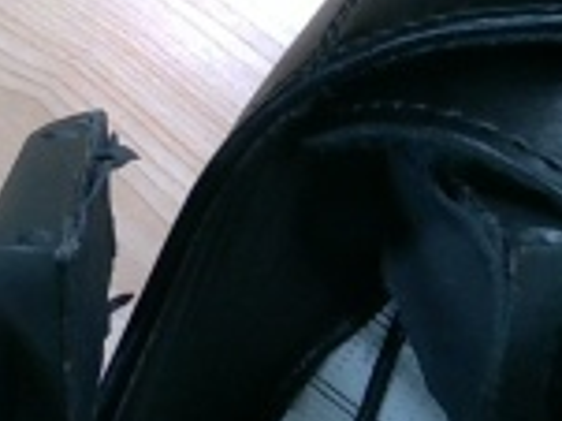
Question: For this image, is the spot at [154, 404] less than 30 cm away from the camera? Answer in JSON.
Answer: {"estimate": true}

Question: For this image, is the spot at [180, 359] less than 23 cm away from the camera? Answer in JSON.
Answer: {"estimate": true}

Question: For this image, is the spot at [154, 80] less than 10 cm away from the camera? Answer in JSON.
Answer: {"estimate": false}

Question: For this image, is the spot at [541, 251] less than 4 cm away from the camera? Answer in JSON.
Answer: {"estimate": false}

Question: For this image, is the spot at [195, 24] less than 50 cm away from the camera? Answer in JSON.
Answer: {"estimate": true}

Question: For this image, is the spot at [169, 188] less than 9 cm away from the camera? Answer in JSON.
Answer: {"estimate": false}

